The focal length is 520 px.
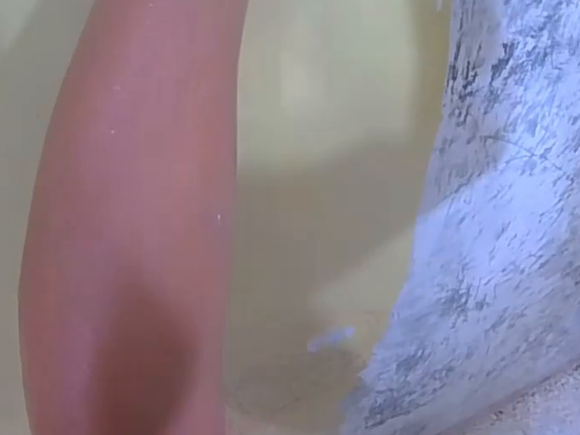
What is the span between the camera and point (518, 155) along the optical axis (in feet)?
1.500

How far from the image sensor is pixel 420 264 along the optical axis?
55.1 cm

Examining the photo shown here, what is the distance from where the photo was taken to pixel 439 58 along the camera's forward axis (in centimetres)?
33.6

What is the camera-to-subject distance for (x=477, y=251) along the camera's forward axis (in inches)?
22.92

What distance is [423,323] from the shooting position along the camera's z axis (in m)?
0.679

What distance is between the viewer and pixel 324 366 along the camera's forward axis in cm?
65.6

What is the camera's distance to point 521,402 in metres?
1.375
